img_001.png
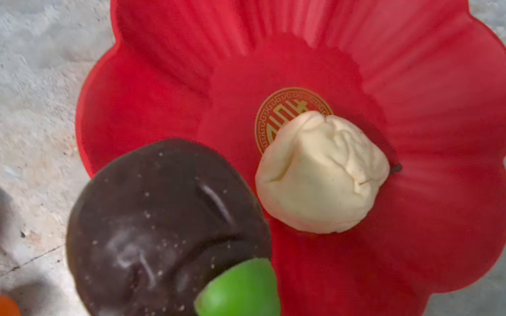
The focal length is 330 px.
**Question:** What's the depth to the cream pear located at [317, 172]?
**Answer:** Measured from the camera, the cream pear located at [317, 172] is 16.4 cm away.

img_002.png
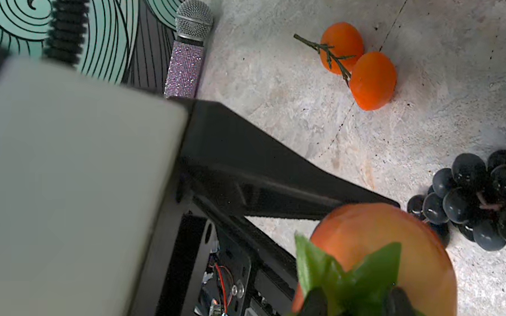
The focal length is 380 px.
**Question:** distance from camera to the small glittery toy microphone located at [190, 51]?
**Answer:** Along the camera's viewing axis, the small glittery toy microphone located at [190, 51] is 56.4 cm out.

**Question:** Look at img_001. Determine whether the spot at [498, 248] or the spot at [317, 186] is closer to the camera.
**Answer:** Comparing the spot at [498, 248] and the spot at [317, 186], the smaller distance from the camera belongs to the spot at [317, 186].

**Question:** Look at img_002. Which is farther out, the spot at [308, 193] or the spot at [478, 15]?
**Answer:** Checking the spot at [308, 193] against the spot at [478, 15], the farther from the camera turns out to be the spot at [478, 15].

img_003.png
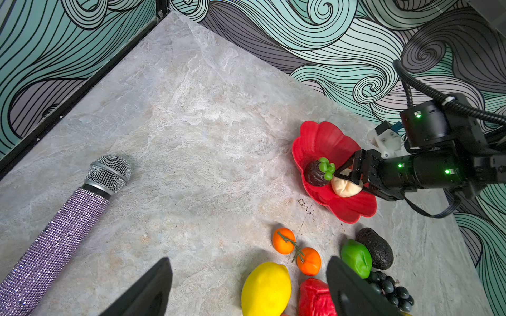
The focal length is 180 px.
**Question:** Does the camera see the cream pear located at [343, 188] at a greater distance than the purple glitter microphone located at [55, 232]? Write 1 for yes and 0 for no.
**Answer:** 1

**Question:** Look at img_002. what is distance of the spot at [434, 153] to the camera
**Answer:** The distance between the camera and the spot at [434, 153] comes out to 25.7 cm.

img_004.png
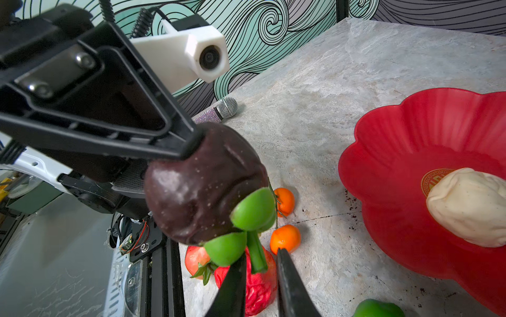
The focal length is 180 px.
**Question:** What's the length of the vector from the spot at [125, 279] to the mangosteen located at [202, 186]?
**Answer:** A string stretched from the spot at [125, 279] to the mangosteen located at [202, 186] would measure 37.1 cm.

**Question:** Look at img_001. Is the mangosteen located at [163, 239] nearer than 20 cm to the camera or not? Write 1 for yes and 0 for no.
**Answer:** 1

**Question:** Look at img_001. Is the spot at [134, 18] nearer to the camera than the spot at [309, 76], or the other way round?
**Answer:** Weighing the spot at [309, 76] against the spot at [134, 18] for camera distance, the nearer is the spot at [134, 18].

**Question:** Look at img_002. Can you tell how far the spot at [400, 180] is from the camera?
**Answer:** The distance from the camera to the spot at [400, 180] is 28.3 cm.

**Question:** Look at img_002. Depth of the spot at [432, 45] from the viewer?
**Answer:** The spot at [432, 45] sits 26.0 cm from the camera.

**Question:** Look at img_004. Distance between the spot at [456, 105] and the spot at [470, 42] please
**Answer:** The direct distance between the spot at [456, 105] and the spot at [470, 42] works out to 23.3 cm.

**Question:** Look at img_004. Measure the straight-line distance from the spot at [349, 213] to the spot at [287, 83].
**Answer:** The spot at [349, 213] and the spot at [287, 83] are 36.8 cm apart.

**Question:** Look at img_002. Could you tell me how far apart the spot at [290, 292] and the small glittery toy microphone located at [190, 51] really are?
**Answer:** Going straight from the spot at [290, 292] to the small glittery toy microphone located at [190, 51] covers 33.6 cm.

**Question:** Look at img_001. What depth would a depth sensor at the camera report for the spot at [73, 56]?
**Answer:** The distance between the camera and the spot at [73, 56] comes out to 22.4 cm.

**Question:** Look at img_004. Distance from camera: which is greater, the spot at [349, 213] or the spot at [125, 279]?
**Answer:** When the spot at [349, 213] and the spot at [125, 279] are compared by camera distance, the farther is the spot at [125, 279].

